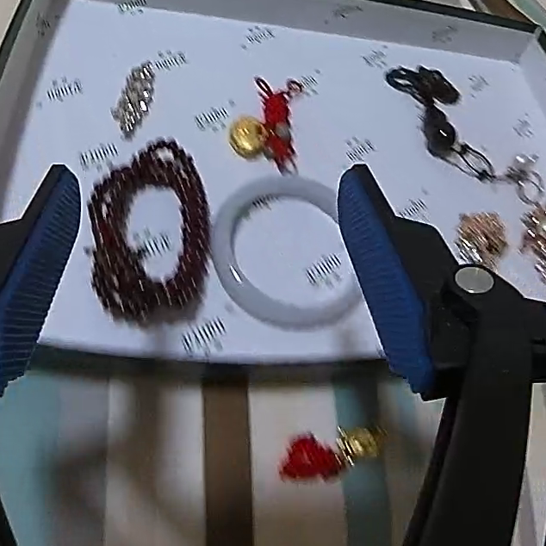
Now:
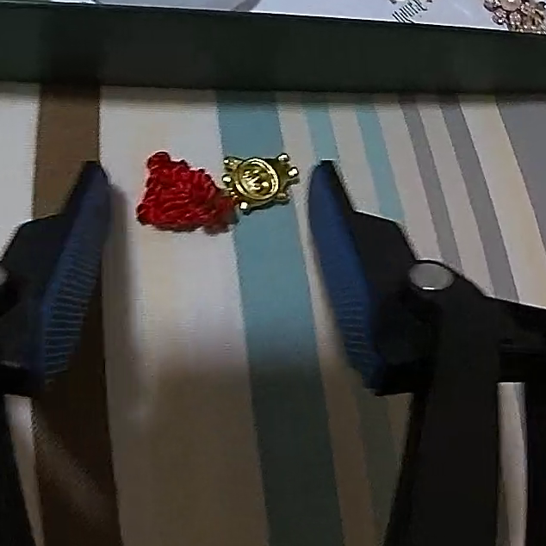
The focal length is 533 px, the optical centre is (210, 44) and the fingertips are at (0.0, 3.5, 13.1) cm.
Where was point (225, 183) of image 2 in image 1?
[340, 450]
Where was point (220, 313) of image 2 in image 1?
[329, 515]
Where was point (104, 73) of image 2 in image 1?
[252, 377]
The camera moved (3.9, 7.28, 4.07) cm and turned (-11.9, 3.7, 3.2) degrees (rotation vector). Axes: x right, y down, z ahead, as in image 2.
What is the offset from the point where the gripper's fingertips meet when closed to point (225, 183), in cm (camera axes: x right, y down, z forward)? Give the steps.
Match in image 1: (340, 450)
Lens distortion: too large to triangulate
Estimated depth ≈ 13.6 cm
Right of the camera = (x − centre x) × depth ÷ focal length = (225 − 210) × 13.6 ÷ 533 = 0.4 cm
Down from the camera = (y − centre y) × depth ÷ focal length = (183 − 44) × 13.6 ÷ 533 = 3.5 cm
Offset = (right, down, depth) − fingertips = (0.4, 3.5, 13.6) − (0.0, 3.5, 13.1) = (0.4, 0.0, 0.5) cm
Between the fingers? yes
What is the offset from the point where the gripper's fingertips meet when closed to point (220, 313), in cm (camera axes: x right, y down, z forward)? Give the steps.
Match in image 1: (329, 515)
Lens distortion: too large to triangulate
Estimated depth ≈ 11.5 cm
Right of the camera ≈ 0.2 cm
Down from the camera ≈ 6.4 cm
Offset = (right, down, depth) − fingertips = (0.2, 6.4, 11.5) − (0.0, 3.5, 13.1) = (0.2, 2.9, -1.6) cm
Between the fingers? no
